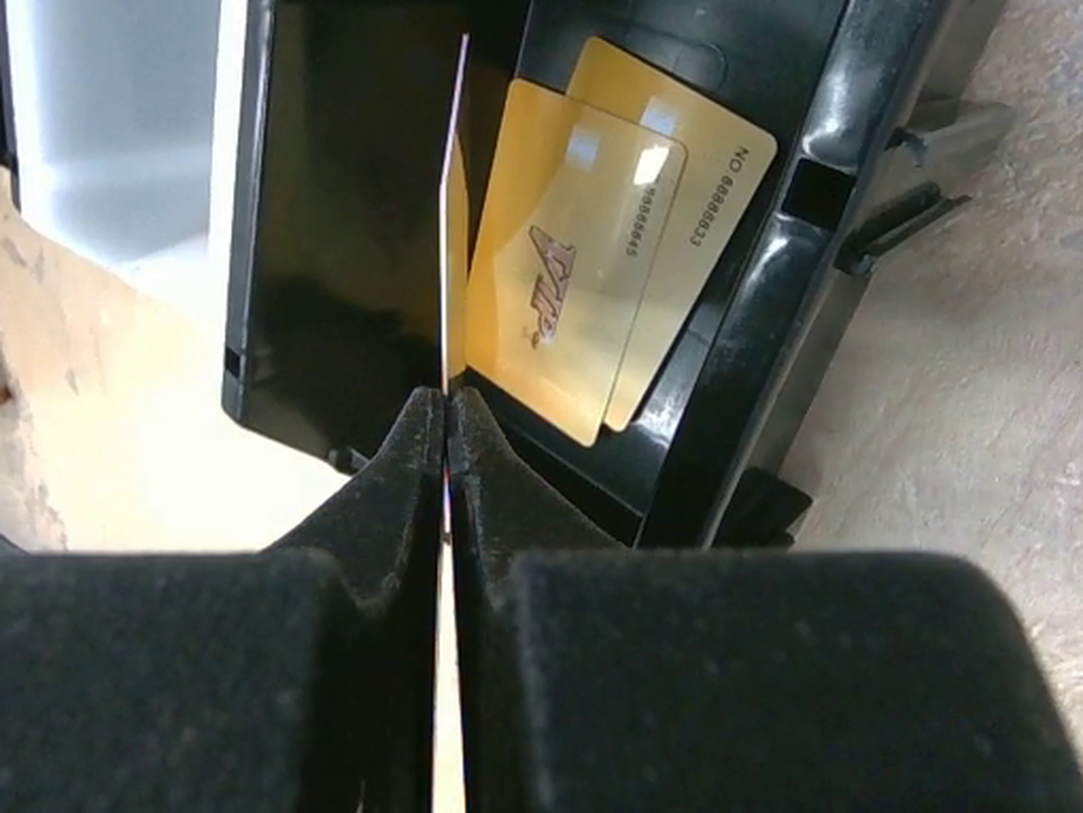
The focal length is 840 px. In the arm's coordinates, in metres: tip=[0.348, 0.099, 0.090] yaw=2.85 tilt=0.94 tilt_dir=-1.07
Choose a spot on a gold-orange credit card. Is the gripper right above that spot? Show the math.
Gold-orange credit card: pixel (580, 177)
Spot straight below the gripper: (662, 317)
Gap right in the picture ≈ -0.024 m
Gap up in the picture ≈ 0.031 m
Picture right, in the arm's axes = (cos(yaw), sin(yaw)) = (cos(2.85), sin(2.85)) = (-0.958, 0.287)
Picture up, in the arm's axes = (-sin(yaw), cos(yaw)) = (-0.287, -0.958)
Move = gap right × picture right + gap up × picture up = -0.024 × (-0.958, 0.287) + 0.031 × (-0.287, -0.958) = (0.014, -0.037) m
Goal = tip + move = (0.348, 0.099) + (0.014, -0.037) = (0.362, 0.062) m
Length of the move = √(0.014² + (-0.037)²) = 0.040 m
Lined up (within 0.02 m)? 0.040 ≥ 0.02, so no
